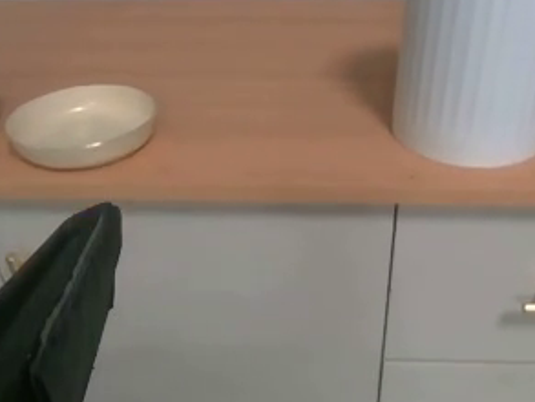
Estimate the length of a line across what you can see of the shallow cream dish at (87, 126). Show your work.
Actual size ≈ 12.9 cm
Endpoints: (8, 136), (153, 118)
Apparent size = sqrt((153 - 8)^2 + (136 - 118)^2) = 146 px
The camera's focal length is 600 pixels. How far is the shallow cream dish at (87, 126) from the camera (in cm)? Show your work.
Distance = focal length * actual size / apparent size = 600 * 12.9 / 146 = 53.0 cm
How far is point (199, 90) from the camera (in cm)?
65.7
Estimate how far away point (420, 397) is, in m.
0.685
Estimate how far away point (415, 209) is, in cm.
51.6
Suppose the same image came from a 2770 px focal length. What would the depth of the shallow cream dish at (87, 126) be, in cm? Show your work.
Distance = focal length * actual size / apparent size = 2770 * 12.9 / 146 = 244.7 cm
